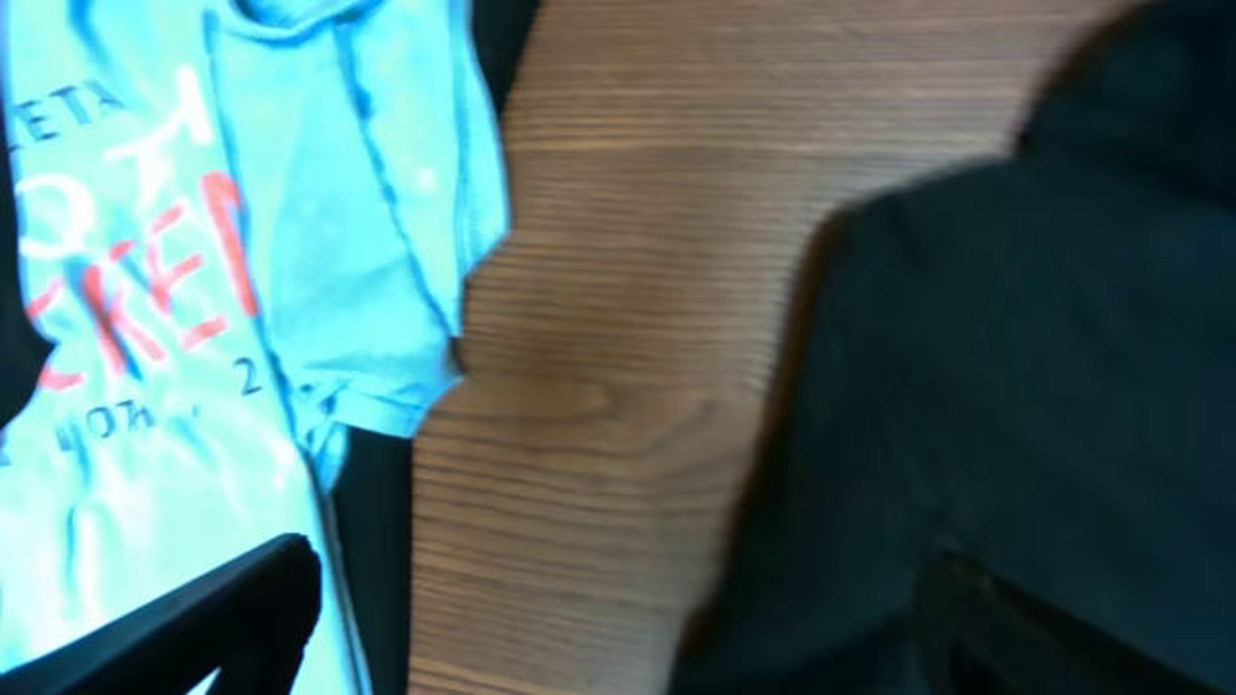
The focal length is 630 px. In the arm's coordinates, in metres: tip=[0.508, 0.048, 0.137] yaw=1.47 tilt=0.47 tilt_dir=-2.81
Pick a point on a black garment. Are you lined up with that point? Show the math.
Black garment: at (1011, 431)
Spot straight below the gripper: (695, 431)
Offset right in the image ≈ 0.105 m
Offset up in the image ≈ 0.005 m
Image right, in the arm's axes = (cos(yaw), sin(yaw)) = (cos(1.47), sin(1.47)) = (0.101, 0.995)
Image up, in the arm's axes = (-sin(yaw), cos(yaw)) = (-0.995, 0.101)
Move = offset right · image right + offset up · image up = 0.105 · (0.101, 0.995) + 0.005 · (-0.995, 0.101) = (0.006, 0.105) m
New position = tip + move = (0.508, 0.048) + (0.006, 0.105) = (0.514, 0.153) m
Distance to move = √(0.006² + 0.105²) = 0.105 m
Lined up (within 0.02 m)? 0.105 ≥ 0.02, so no
